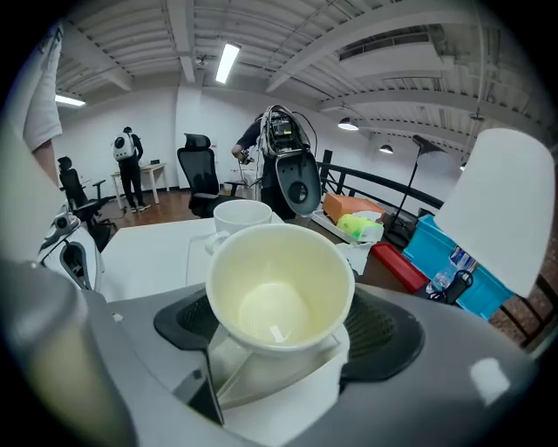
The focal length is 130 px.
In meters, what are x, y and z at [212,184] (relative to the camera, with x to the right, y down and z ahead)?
(-0.799, -0.428, 1.413)

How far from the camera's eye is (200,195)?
1003 millimetres

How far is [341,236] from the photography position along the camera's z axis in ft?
1.405

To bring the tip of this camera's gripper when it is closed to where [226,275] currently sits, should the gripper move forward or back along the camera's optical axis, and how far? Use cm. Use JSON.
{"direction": "back", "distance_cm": 2.9}

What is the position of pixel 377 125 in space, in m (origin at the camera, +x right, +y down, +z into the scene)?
(3.484, -3.462, 3.483)

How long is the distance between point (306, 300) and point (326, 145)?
5.109 m

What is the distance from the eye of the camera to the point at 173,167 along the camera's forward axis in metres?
2.786

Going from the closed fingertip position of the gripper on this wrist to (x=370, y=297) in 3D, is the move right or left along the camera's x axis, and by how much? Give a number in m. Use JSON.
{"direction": "right", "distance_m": 0.053}

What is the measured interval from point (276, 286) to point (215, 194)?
1.602 m

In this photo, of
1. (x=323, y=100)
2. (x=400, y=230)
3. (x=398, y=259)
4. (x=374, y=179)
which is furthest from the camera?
(x=323, y=100)

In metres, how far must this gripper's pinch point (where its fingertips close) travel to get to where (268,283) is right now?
0.005

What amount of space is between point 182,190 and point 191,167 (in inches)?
106.59

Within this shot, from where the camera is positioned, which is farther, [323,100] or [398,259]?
[323,100]

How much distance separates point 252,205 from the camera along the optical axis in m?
0.201

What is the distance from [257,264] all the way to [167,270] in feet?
0.884

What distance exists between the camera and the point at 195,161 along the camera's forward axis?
1159 millimetres

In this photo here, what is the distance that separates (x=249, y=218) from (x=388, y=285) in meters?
0.368

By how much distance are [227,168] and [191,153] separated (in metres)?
2.485

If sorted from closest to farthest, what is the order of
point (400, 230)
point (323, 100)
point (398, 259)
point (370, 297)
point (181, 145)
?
point (370, 297) → point (398, 259) → point (400, 230) → point (181, 145) → point (323, 100)

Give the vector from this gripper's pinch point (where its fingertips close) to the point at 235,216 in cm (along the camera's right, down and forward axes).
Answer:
(-6.3, -6.0, 9.2)

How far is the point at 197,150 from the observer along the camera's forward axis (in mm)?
1168

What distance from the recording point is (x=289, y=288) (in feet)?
0.334

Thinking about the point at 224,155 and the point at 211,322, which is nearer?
the point at 211,322

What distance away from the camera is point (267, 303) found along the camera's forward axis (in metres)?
0.094

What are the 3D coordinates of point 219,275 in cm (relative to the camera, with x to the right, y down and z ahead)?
(-3.6, 3.2, 7.0)

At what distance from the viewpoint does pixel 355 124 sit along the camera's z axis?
267.1cm

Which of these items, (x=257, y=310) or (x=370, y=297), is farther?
(x=257, y=310)
